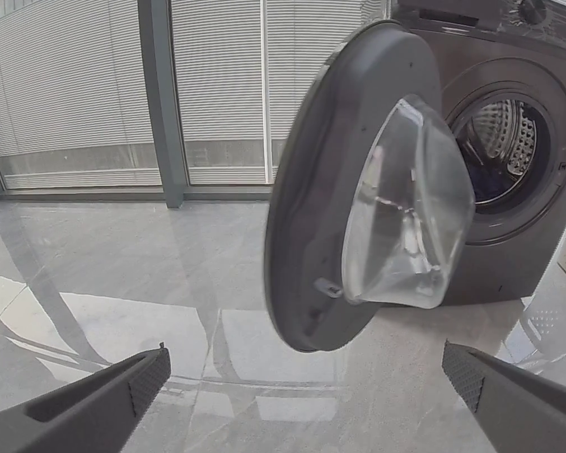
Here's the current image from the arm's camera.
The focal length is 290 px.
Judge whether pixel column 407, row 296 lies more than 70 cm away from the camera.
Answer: no
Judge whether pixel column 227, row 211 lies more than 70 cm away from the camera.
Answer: yes
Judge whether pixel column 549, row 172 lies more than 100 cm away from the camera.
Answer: no
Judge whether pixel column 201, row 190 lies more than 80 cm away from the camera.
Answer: yes
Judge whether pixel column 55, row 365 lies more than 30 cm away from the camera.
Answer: yes
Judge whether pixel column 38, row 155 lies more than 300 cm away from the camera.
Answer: no
